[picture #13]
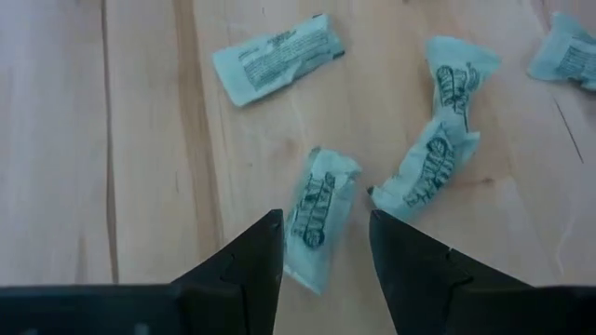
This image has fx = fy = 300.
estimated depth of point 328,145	0.136 m
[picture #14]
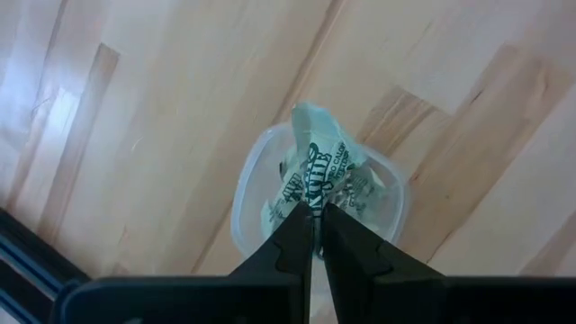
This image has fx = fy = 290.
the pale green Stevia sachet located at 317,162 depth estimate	0.102 m
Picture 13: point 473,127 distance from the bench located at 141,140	0.152 m
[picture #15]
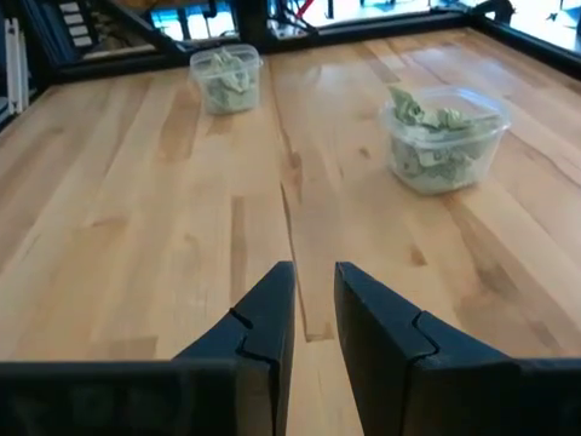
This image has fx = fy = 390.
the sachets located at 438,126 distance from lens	0.306 m
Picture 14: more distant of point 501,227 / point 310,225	point 501,227
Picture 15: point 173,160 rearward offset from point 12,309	0.141 m
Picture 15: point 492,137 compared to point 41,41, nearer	point 492,137
